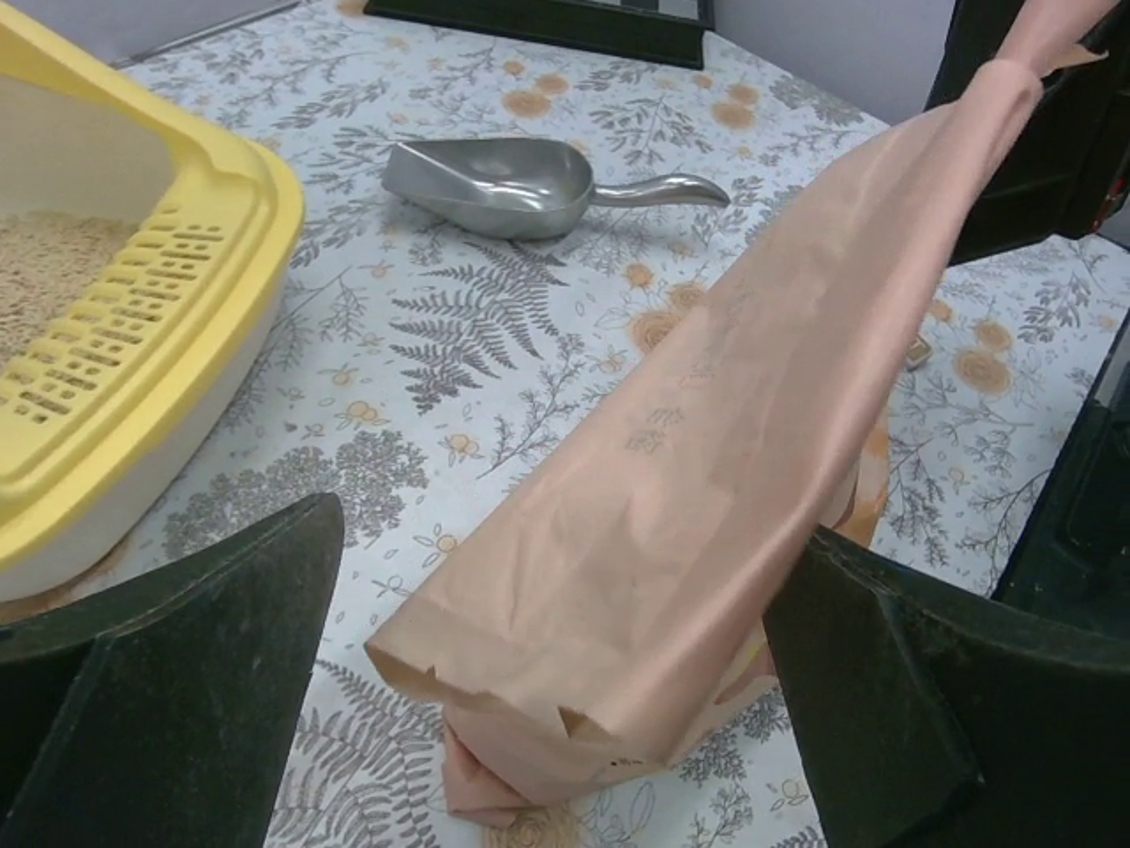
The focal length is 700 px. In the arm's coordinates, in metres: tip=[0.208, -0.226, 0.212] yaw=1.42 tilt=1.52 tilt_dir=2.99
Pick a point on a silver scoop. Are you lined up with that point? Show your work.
Silver scoop: pixel (523, 189)
Spot straight below the gripper: (488, 730)
Error right in the picture ≈ 0.001 m
Error up in the picture ≈ 0.355 m
Picture right, in the arm's axes = (cos(yaw), sin(yaw)) = (cos(1.42), sin(1.42)) = (0.150, 0.989)
Picture up, in the arm's axes = (-sin(yaw), cos(yaw)) = (-0.989, 0.150)
Move = error right × picture right + error up × picture up = 0.001 × (0.150, 0.989) + 0.355 × (-0.989, 0.150) = (-0.351, 0.054) m
Target = tip + move = (0.208, -0.226) + (-0.351, 0.054) = (-0.143, -0.172) m
Distance to move = √((-0.351)² + 0.054²) = 0.355 m
Lined up (within 0.02 m)? 0.355 ≥ 0.02, so no
